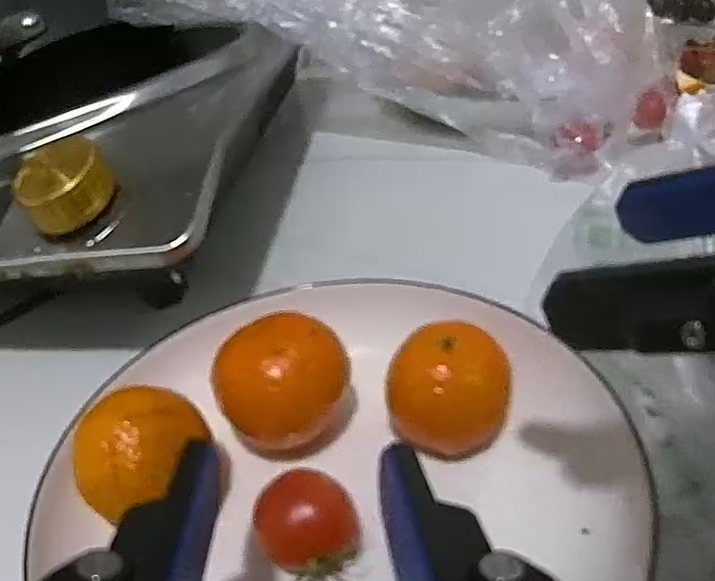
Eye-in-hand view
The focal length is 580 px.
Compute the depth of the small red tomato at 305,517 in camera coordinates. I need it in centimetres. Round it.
14
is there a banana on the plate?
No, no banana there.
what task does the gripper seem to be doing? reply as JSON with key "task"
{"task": "picking up or placing a tomato on a plate"}
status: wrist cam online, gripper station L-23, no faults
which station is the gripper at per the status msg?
The gripper is at station L-23.
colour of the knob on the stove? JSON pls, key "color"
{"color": "gold"}
